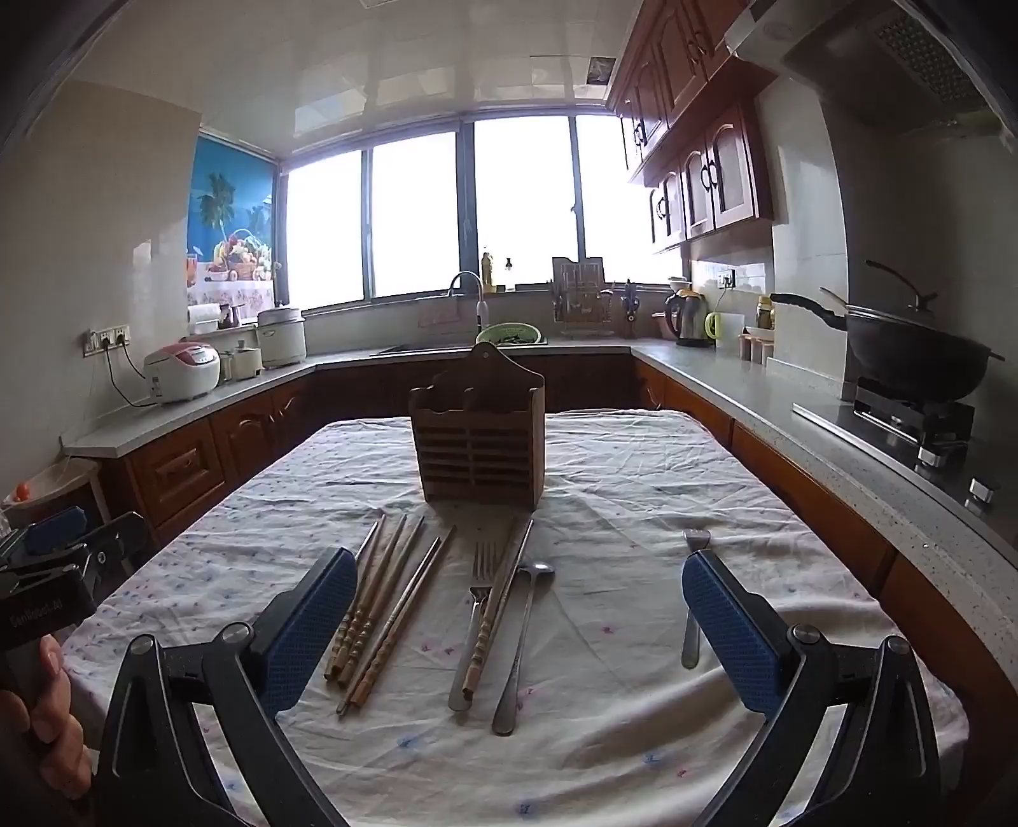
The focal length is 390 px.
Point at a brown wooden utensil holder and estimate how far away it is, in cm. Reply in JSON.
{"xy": [478, 417], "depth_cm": 42.9}
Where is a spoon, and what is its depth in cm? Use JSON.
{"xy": [503, 722], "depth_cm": 19.2}
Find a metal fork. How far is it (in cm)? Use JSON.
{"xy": [485, 558], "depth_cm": 36.2}
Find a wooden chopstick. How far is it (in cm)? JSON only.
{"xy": [397, 567], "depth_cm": 34.3}
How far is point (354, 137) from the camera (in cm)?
188.3
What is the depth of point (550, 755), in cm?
16.7
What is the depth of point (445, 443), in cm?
45.1
